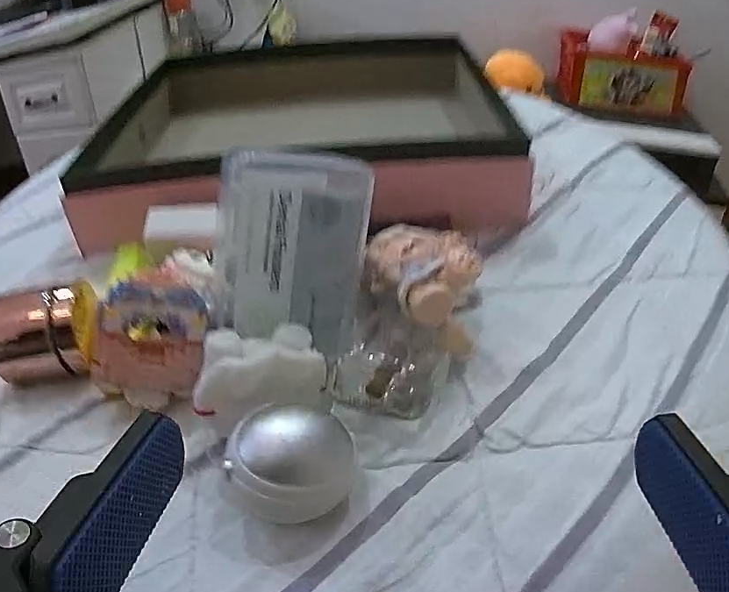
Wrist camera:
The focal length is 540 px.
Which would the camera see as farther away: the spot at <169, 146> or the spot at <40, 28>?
the spot at <40, 28>
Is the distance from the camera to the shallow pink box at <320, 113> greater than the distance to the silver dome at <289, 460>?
yep
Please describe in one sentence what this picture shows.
A gripper's two blue-padded fingers are open above a bed with a striped white cover, on which small toys, containers and a large open box are gathered.
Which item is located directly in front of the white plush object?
The silver, dome-shaped object
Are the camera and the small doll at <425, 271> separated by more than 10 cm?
yep
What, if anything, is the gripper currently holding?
Nothing
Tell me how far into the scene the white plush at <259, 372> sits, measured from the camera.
18.6 cm
